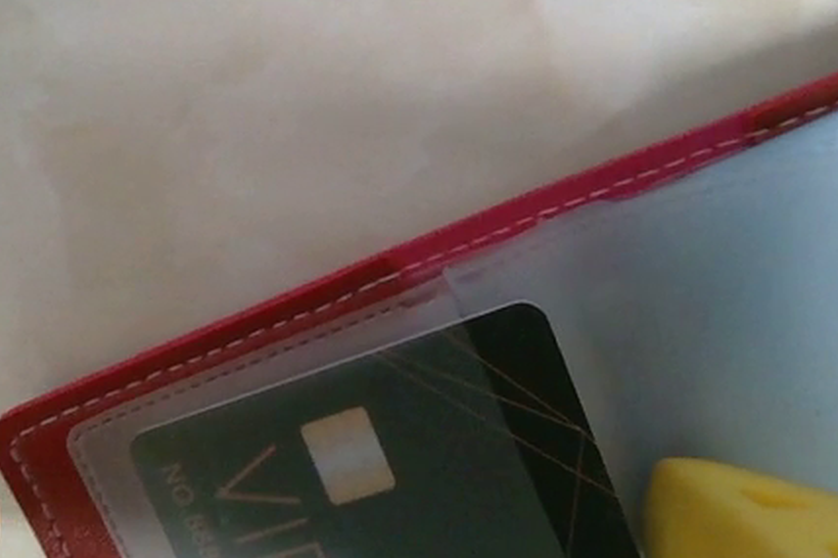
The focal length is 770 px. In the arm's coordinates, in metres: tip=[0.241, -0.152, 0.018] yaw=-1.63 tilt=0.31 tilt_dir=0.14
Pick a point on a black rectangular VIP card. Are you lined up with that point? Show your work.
Black rectangular VIP card: pixel (398, 510)
Going straight down, the gripper lands at: (317, 487)
Gap right in the picture ~ 0.010 m
Gap up in the picture ~ -0.002 m
Picture right, in the arm's axes = (cos(yaw), sin(yaw)) = (cos(-1.63), sin(-1.63)) = (-0.059, -0.998)
Picture up, in the arm's axes = (-sin(yaw), cos(yaw)) = (0.998, -0.059)
Move = gap right * picture right + gap up * picture up = 0.010 * (-0.059, -0.998) + (-0.002) * (0.998, -0.059) = (-0.003, -0.010) m
New position = tip + move = (0.241, -0.152) + (-0.003, -0.010) = (0.238, -0.162) m
Length of the move = sqrt((-0.003)**2 + (-0.010)**2) = 0.010 m
Lined up (within 0.02 m)? 0.010 < 0.02, so yes
